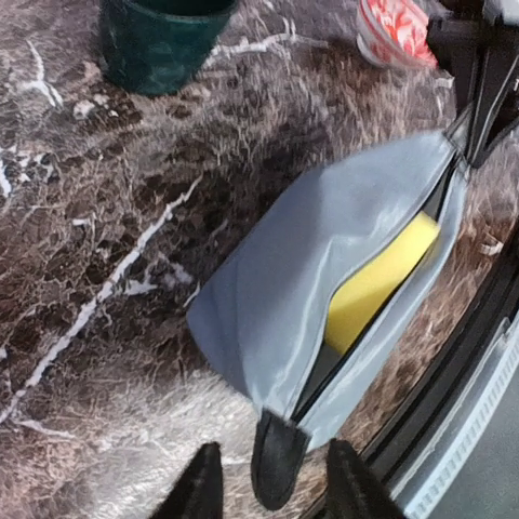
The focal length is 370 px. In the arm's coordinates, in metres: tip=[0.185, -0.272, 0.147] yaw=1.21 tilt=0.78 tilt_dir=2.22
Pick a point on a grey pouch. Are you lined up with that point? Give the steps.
Grey pouch: pixel (258, 314)
Where the gripper would land if lowered vertically: (169, 393)
Gap right in the picture ≈ 0.021 m
Gap up in the picture ≈ 0.044 m
Picture right, in the arm's axes = (cos(yaw), sin(yaw)) = (cos(1.21), sin(1.21)) = (0.353, 0.936)
Picture up, in the arm's axes = (-sin(yaw), cos(yaw)) = (-0.936, 0.353)
Move = gap right × picture right + gap up × picture up = 0.021 × (0.353, 0.936) + 0.044 × (-0.936, 0.353) = (-0.034, 0.035) m
Target = tip + move = (0.185, -0.272) + (-0.034, 0.035) = (0.151, -0.237) m
Length of the move = √((-0.034)² + 0.035²) = 0.049 m
Lined up (within 0.02 m)? 0.049 ≥ 0.02, so no
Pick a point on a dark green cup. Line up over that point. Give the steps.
Dark green cup: pixel (158, 42)
Where the gripper would land if lowered vertically: (169, 393)
Gap right in the picture ≈ -0.034 m
Gap up in the picture ≈ 0.198 m
Picture right, in the arm's axes = (cos(yaw), sin(yaw)) = (cos(1.21), sin(1.21)) = (0.353, 0.936)
Picture up, in the arm's axes = (-sin(yaw), cos(yaw)) = (-0.936, 0.353)
Move = gap right × picture right + gap up × picture up = -0.034 × (0.353, 0.936) + 0.198 × (-0.936, 0.353) = (-0.197, 0.038) m
Target = tip + move = (0.185, -0.272) + (-0.197, 0.038) = (-0.012, -0.234) m
Length of the move = √((-0.197)² + 0.038²) = 0.201 m
Lined up already (within 0.02 m)? 0.201 ≥ 0.02, so no
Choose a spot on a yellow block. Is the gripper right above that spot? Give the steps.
Yellow block: pixel (359, 297)
Where the gripper would land if lowered vertically: (169, 393)
Gap right in the picture ≈ 0.069 m
Gap up in the picture ≈ 0.052 m
Picture right, in the arm's axes = (cos(yaw), sin(yaw)) = (cos(1.21), sin(1.21)) = (0.353, 0.936)
Picture up, in the arm's axes = (-sin(yaw), cos(yaw)) = (-0.936, 0.353)
Move = gap right × picture right + gap up × picture up = 0.069 × (0.353, 0.936) + 0.052 × (-0.936, 0.353) = (-0.024, 0.083) m
Target = tip + move = (0.185, -0.272) + (-0.024, 0.083) = (0.161, -0.189) m
Length of the move = √((-0.024)² + 0.083²) = 0.086 m
Lined up (within 0.02 m)? 0.086 ≥ 0.02, so no
